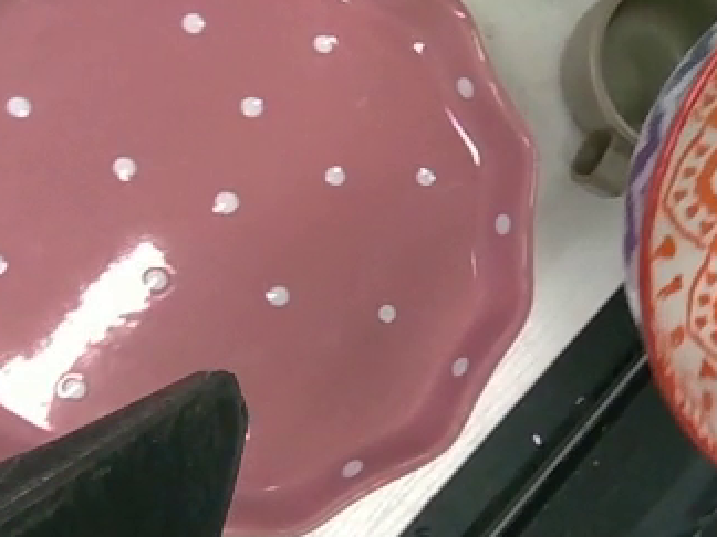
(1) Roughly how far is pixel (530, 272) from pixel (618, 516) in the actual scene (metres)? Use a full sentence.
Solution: Pixel (618, 516) lies at a distance from pixel (530, 272) of about 0.137 m.
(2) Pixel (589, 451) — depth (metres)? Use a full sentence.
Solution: From the viewpoint of this photo, pixel (589, 451) is 0.382 m away.
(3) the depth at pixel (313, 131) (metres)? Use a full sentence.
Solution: From the viewpoint of this photo, pixel (313, 131) is 0.315 m away.
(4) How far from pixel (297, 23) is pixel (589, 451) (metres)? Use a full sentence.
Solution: Pixel (589, 451) and pixel (297, 23) are 0.201 m apart.
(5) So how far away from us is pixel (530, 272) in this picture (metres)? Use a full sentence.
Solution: From the lens, pixel (530, 272) is about 0.307 m away.
